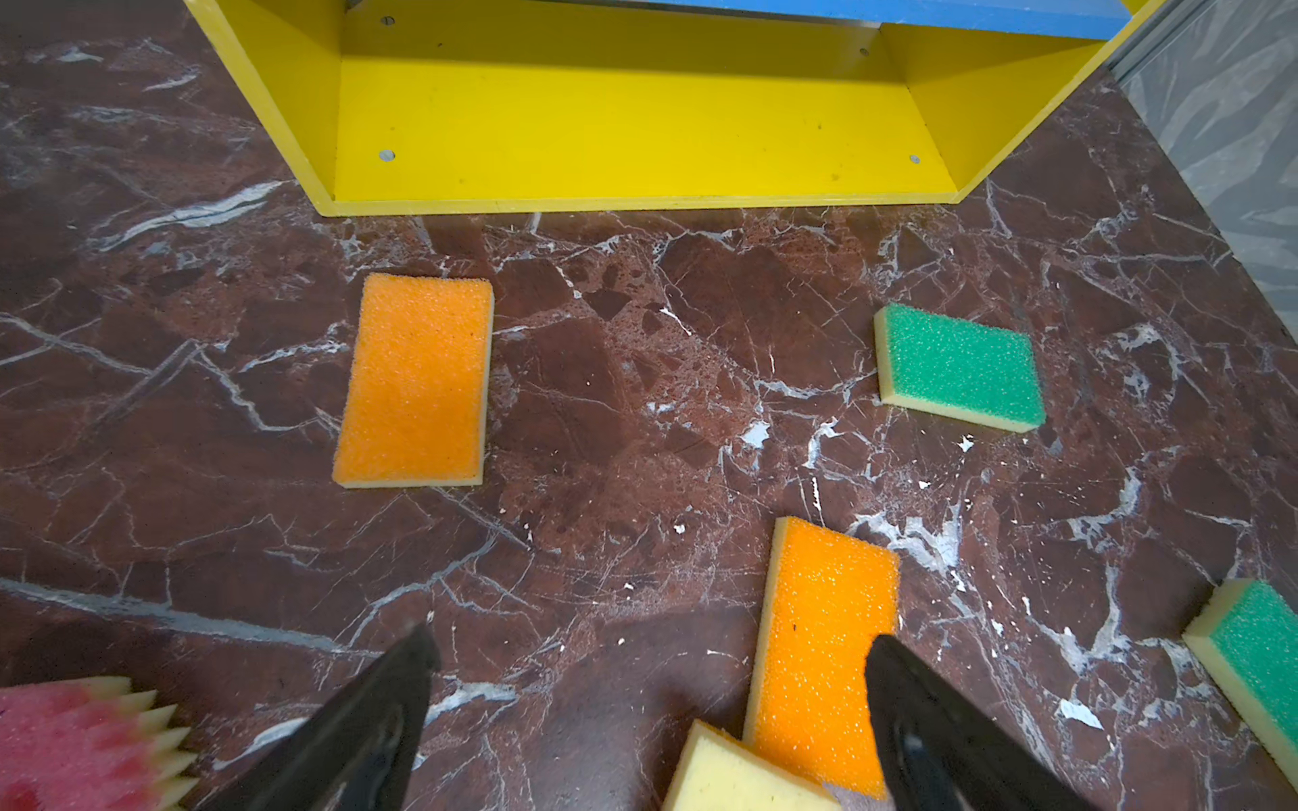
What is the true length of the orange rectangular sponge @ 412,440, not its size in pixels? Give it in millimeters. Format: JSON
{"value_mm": 116}
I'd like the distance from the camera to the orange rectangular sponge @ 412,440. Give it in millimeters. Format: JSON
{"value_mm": 239}
